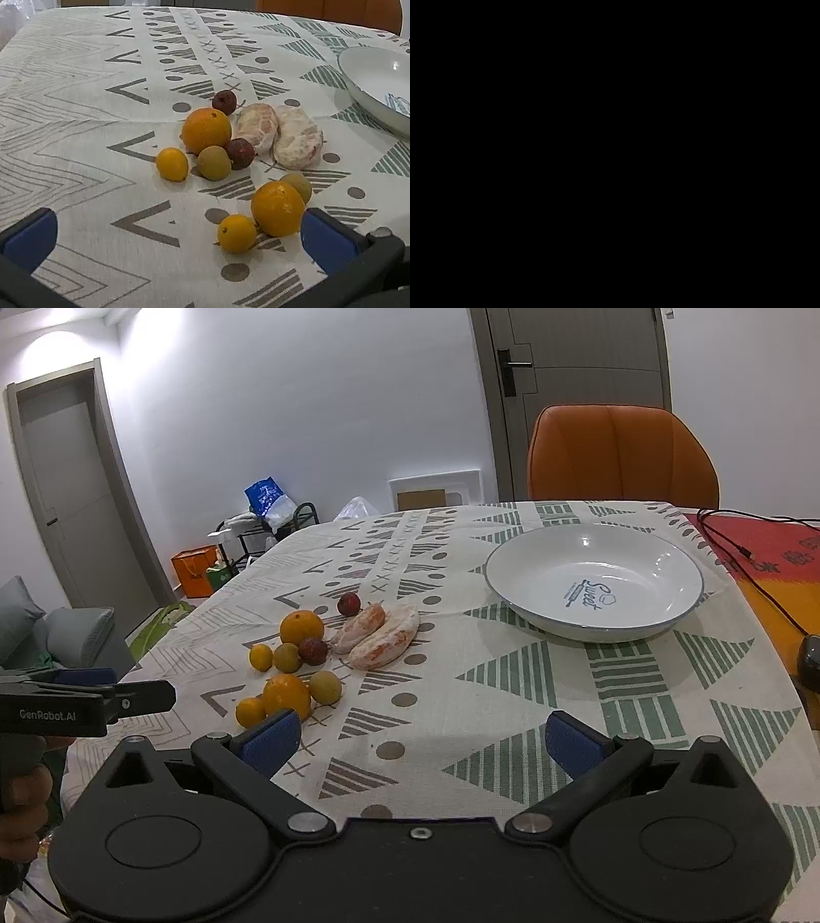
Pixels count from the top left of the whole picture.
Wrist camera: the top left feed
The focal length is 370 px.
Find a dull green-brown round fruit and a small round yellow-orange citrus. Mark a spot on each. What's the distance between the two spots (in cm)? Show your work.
Dull green-brown round fruit: at (299, 186), depth ≈ 26.3 cm
Small round yellow-orange citrus: at (236, 233), depth ≈ 22.5 cm
Difference across the image ≈ 5.8 cm
Depth difference = 26.3 − 22.5 = 3.8 cm
Straight-line distance = √(difference across the image² + depth difference²) = √(5.8² + 3.8²) = 6.9 cm
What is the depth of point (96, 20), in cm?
55.7
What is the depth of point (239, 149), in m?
0.29
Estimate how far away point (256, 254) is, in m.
0.23
